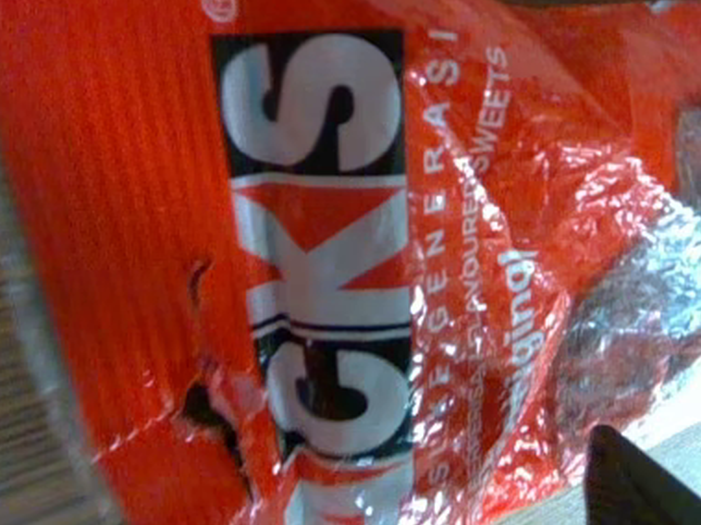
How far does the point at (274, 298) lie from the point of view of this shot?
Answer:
The depth is 73 mm.
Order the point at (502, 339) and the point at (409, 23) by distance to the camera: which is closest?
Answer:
The point at (409, 23) is closer to the camera.
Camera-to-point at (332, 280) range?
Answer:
About 70 mm from the camera.
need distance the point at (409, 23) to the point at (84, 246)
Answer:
About 41 mm, straight-line.
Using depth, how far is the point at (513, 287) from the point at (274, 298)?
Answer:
Best guess: 32 mm.
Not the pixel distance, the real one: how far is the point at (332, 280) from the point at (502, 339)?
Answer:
About 27 mm apart.
